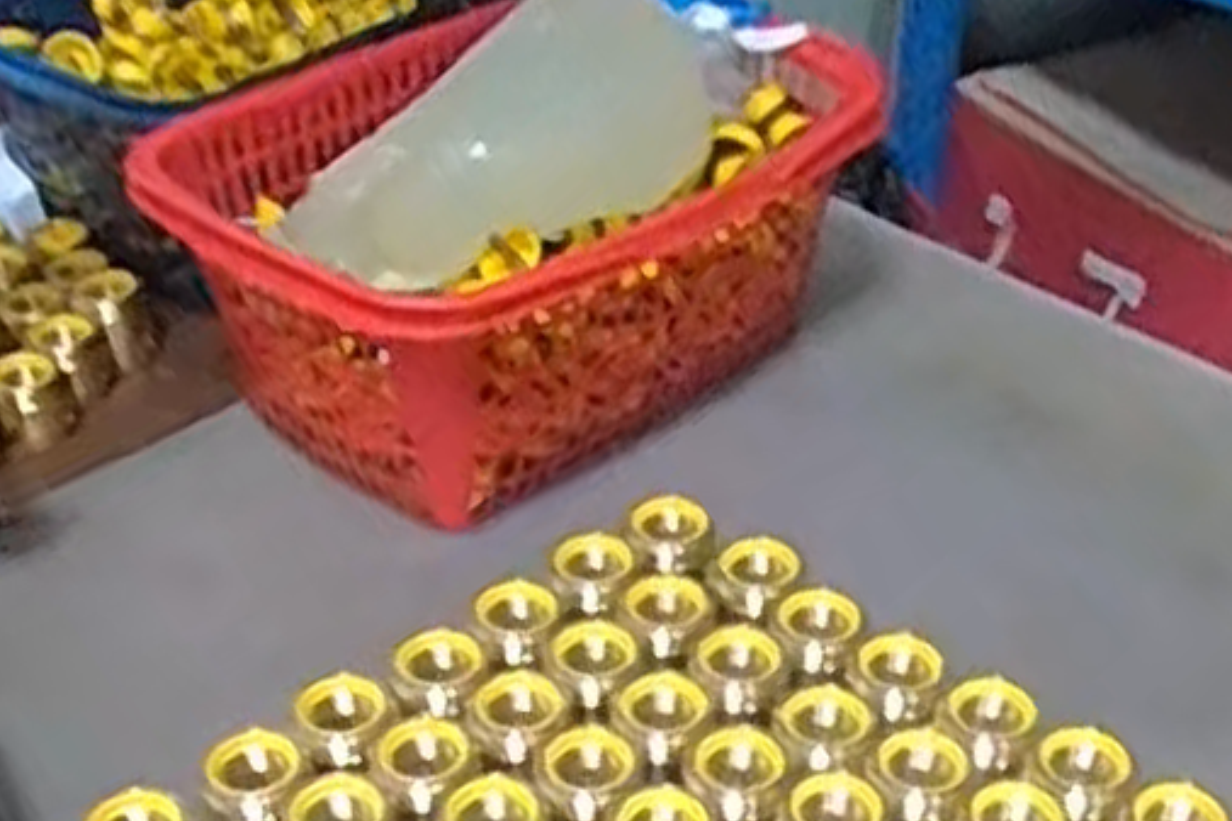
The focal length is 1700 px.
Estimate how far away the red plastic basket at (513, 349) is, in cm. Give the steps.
Endpoints: (238, 388), (869, 51)
Real size ≈ 29.8 cm
Apparent size = √((869 − 238)² + (388 − 51)²) = 715 px
Distance from the camera = focal length × real size / apparent size = 1700 × 29.8 / 715 = 70.9 cm
